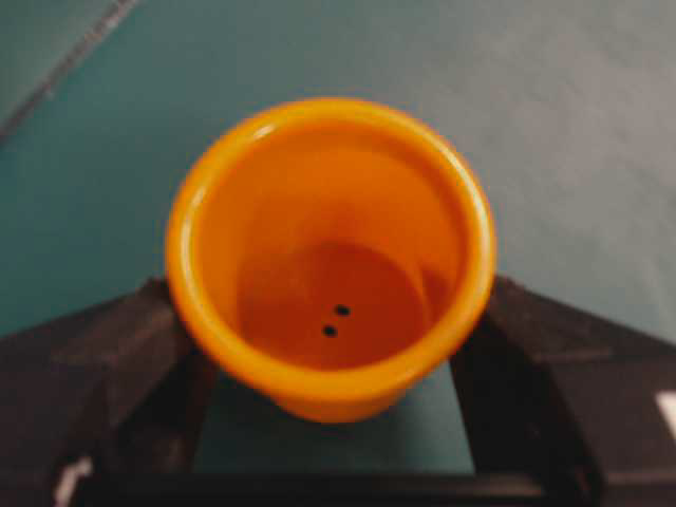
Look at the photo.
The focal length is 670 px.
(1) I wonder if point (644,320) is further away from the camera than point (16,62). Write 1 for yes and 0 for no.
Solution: 0
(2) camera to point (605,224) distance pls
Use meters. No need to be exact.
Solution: 0.17
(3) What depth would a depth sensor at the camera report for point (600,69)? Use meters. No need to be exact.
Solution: 0.20
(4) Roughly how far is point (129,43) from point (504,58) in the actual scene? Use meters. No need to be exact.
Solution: 0.11
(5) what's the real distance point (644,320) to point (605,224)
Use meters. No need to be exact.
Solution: 0.03
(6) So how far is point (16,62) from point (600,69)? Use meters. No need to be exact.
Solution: 0.17
